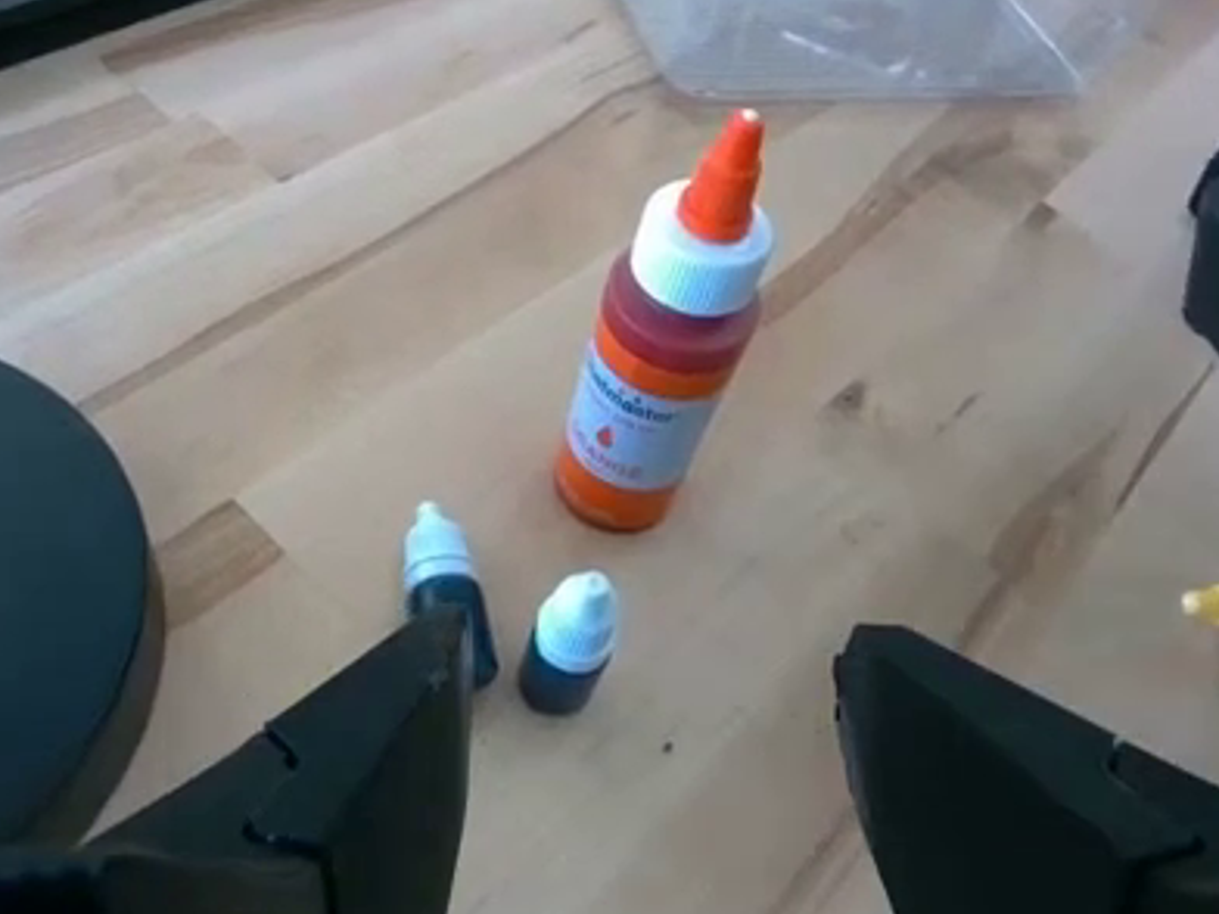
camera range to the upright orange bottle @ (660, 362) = 239 mm
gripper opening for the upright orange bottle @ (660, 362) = 36 mm
